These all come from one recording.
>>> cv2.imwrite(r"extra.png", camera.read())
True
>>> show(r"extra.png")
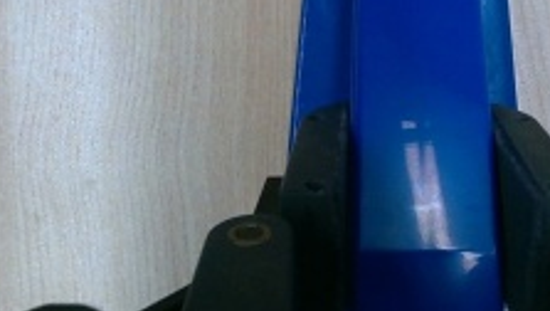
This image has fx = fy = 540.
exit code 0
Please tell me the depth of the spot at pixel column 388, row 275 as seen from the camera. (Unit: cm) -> 8.1 cm or so.
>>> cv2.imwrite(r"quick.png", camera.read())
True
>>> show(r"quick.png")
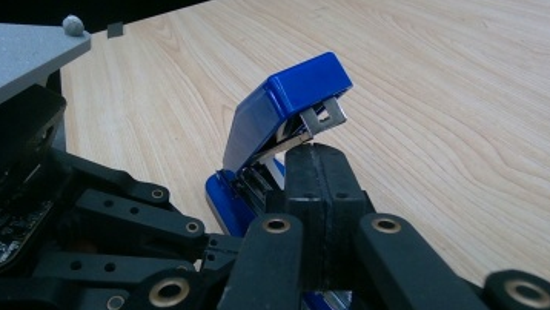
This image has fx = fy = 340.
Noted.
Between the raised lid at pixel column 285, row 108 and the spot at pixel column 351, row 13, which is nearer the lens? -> Going with the raised lid at pixel column 285, row 108.
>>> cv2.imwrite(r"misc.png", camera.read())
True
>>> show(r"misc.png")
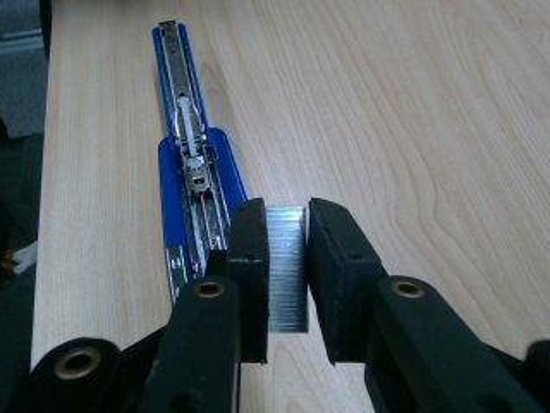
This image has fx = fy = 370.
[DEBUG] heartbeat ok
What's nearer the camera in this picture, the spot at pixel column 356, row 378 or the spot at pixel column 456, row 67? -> The spot at pixel column 356, row 378, by the look of it.
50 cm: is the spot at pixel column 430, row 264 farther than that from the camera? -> No.
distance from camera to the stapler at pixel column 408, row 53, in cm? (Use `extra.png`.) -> I'd estimate 8.9 cm.
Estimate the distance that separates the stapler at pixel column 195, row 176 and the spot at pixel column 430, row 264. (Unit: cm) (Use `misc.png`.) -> That's roughly 15.0 cm.
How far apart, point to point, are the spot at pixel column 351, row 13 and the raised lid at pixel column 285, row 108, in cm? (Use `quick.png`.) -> About 37.7 cm, straight-line.
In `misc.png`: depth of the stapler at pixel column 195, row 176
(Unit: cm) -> I'd estimate 21.7 cm.
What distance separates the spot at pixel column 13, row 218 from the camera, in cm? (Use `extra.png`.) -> Roughly 15.7 cm.
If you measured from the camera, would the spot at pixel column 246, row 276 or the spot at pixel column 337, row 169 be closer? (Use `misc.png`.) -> The spot at pixel column 246, row 276 is nearer the lens.
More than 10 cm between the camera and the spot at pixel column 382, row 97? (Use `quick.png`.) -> Yes.
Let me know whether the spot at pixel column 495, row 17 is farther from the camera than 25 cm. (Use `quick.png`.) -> Yes.
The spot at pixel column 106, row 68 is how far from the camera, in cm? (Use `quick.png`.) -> Estimated at 37.2 cm.
